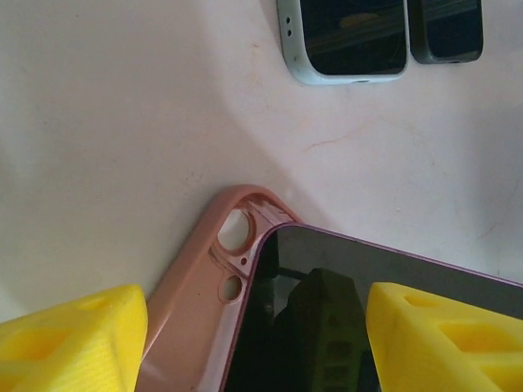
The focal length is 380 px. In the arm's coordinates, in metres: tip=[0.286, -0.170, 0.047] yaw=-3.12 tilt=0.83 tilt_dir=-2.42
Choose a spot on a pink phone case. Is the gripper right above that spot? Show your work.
Pink phone case: pixel (195, 323)
Where the gripper would land: (201, 281)
Gap right in the image ≈ -0.001 m
Gap up in the image ≈ -0.013 m
Image right, in the arm's axes = (cos(yaw), sin(yaw)) = (cos(-3.12), sin(-3.12)) = (-1.000, -0.022)
Image up, in the arm's axes = (-sin(yaw), cos(yaw)) = (0.022, -1.000)
Move = gap right * image right + gap up * image up = -0.001 * (-1.000, -0.022) + (-0.013) * (0.022, -1.000) = (0.001, 0.013) m
Target = tip + move = (0.286, -0.170) + (0.001, 0.013) = (0.287, -0.157) m
Distance to move = sqrt(0.001^2 + 0.013^2) = 0.013 m
Lined up (within 0.02 m)? 0.013 < 0.02, so yes
